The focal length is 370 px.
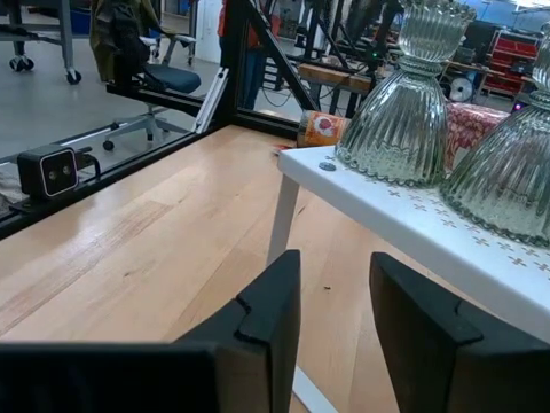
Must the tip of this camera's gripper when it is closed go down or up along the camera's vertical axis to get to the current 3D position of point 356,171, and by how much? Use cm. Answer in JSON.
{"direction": "up", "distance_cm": 3.7}

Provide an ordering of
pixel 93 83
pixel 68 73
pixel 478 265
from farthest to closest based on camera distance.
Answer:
pixel 93 83, pixel 68 73, pixel 478 265

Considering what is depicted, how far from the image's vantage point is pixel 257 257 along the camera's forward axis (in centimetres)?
38.3

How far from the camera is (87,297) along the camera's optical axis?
30.3 cm

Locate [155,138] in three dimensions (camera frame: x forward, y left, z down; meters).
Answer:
(2.943, 0.915, -0.527)

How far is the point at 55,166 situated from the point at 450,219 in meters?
0.39

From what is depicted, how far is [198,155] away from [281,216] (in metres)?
0.40

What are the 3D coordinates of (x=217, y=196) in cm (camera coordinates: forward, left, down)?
(48.8, 7.3, -1.3)

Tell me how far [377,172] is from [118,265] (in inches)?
10.03

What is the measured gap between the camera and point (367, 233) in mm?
464

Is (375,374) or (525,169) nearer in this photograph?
(525,169)

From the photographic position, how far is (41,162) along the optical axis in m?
0.38

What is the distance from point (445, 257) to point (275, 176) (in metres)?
0.45

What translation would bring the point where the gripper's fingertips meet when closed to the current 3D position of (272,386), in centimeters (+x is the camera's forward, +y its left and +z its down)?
(-4.4, 2.0, 1.3)

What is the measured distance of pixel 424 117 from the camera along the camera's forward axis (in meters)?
0.18

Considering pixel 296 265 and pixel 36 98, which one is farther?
pixel 36 98

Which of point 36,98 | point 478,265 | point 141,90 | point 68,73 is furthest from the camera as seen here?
point 68,73

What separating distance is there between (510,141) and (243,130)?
2.128 ft

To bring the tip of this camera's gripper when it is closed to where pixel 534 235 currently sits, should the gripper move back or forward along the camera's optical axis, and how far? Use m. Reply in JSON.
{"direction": "forward", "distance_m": 0.042}

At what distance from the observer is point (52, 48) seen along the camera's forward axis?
3957 mm

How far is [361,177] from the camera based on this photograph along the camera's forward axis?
19.2 centimetres

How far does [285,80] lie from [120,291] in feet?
1.76

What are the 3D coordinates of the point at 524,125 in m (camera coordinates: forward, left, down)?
(0.156, -0.111, -0.036)

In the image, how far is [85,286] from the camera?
0.31m

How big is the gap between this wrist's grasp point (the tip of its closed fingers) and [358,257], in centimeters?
31.4

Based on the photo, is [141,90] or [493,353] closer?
[493,353]

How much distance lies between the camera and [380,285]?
3.56 inches
